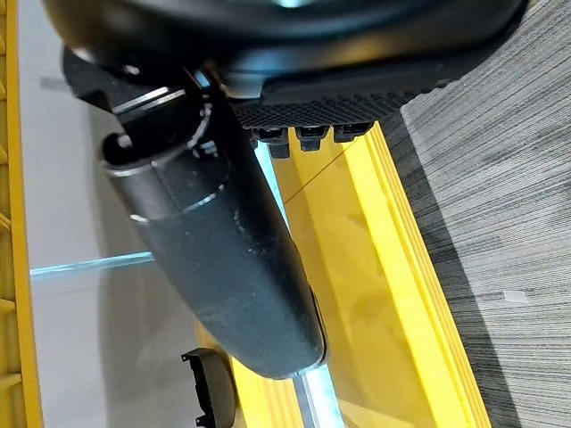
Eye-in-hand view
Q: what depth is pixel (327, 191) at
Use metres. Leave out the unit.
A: 0.820
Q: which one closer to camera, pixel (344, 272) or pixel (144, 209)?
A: pixel (144, 209)
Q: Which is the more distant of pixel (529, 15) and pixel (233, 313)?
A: pixel (529, 15)
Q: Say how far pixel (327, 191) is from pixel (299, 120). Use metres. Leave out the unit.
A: 0.756
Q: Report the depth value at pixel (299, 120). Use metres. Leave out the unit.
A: 0.077
